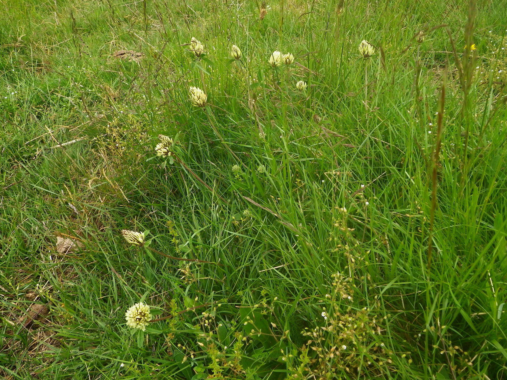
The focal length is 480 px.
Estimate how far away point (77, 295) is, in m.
0.856
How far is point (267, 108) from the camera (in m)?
0.991
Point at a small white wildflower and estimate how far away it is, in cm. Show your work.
Location: (138, 316)
Edges: (133, 328), (143, 303)
Size in pixels = √((143 - 133)² + (328 - 303)²) = 27 px
Actual size ≈ 3.9 cm
Distance from the camera = focal length · actual size / size in pixels = 480 · 3.9 / 27 = 69.3 cm
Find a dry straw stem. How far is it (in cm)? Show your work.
Location: (435, 165)
Edges: (429, 275), (445, 67)
Size in pixels = √((445 - 429)² + (275 - 67)²) = 209 px
Actual size ≈ 22.9 cm
Distance from the camera = focal length · actual size / size in pixels = 480 · 22.9 / 209 = 52.6 cm
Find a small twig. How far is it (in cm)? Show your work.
Location: (68, 143)
Edges: (51, 147), (86, 137)
Size in pixels = √((86 - 51)² + (147 - 137)²) = 36 px
Actual size ≈ 8.4 cm
Distance from the camera = focal length · actual size / size in pixels = 480 · 8.4 / 36 = 112.0 cm
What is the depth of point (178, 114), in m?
1.027
